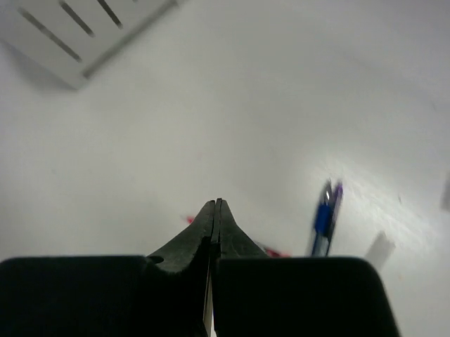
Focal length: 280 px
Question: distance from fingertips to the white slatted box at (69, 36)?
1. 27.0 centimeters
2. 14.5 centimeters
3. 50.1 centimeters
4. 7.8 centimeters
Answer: 1. 27.0 centimeters

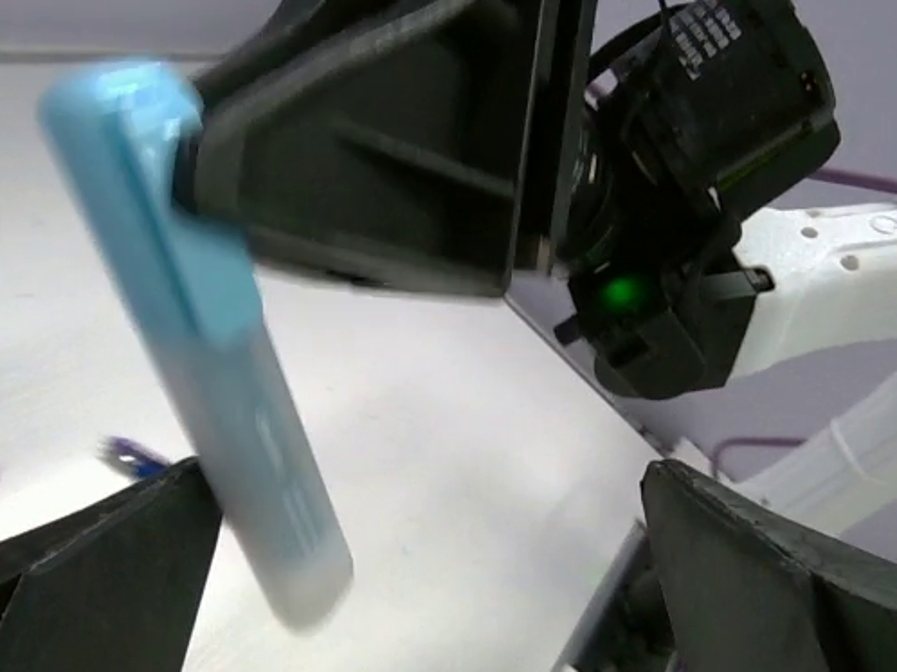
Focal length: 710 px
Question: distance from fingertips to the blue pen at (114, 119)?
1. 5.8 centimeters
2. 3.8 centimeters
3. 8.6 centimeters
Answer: 3. 8.6 centimeters

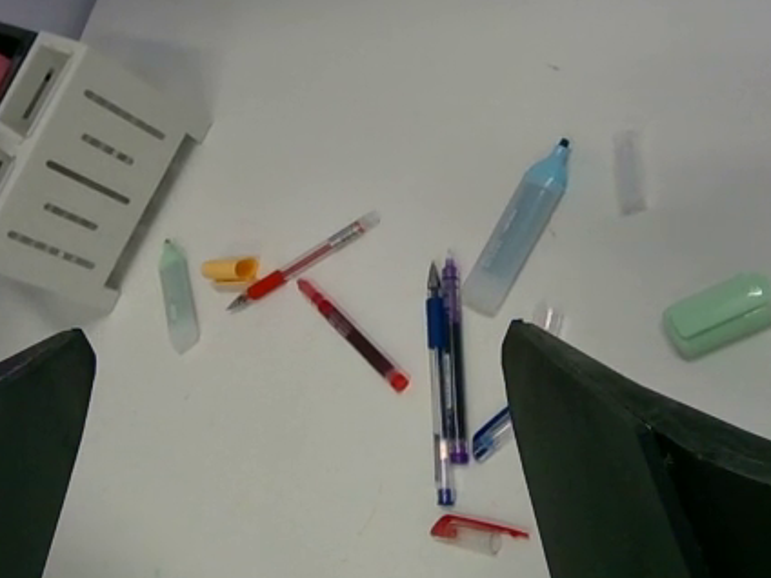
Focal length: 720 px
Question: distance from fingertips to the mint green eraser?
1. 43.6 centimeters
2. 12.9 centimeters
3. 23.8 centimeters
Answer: 3. 23.8 centimeters

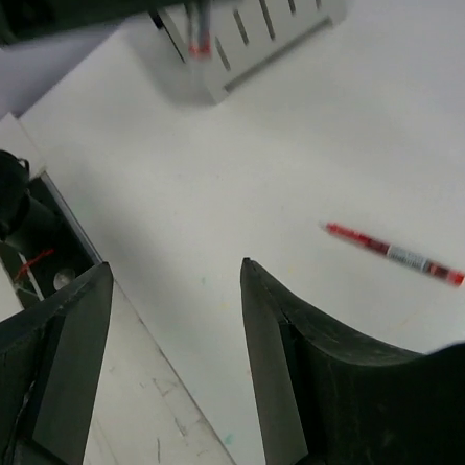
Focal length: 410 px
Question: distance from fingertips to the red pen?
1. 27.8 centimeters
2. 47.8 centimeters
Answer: 1. 27.8 centimeters

